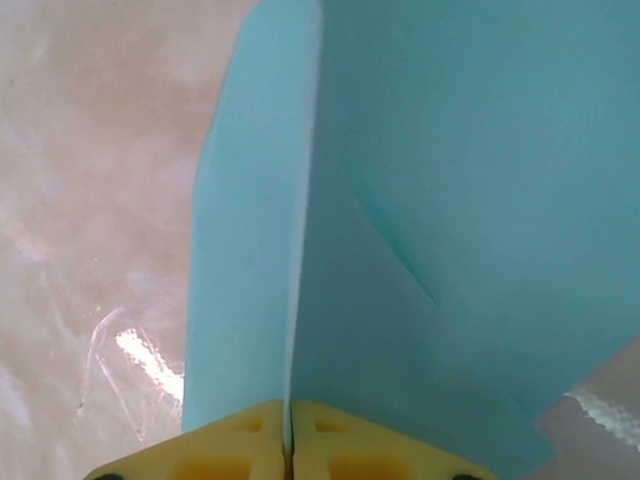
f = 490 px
Please determine how far apart the spot at 34,207 and the spot at 65,272 are. Report lengths in cm. A rough figure will do. Answer: Somewhere around 2 cm.
Depth to the spot at 34,207, please. Report lengths in cm. A rough figure will do. Answer: Depth: 12 cm.
Range to the spot at 258,455? Report lengths in cm. A rough figure will do. Answer: The spot at 258,455 sits about 7 cm away.
distance from camera to the spot at 65,272? Report lengths in cm. A rough figure will do. Answer: I'd say 11 cm.
how far away is the spot at 594,230 from the spot at 236,89
Report lengths in cm. A rough figure will do. Answer: They're about 8 cm apart.
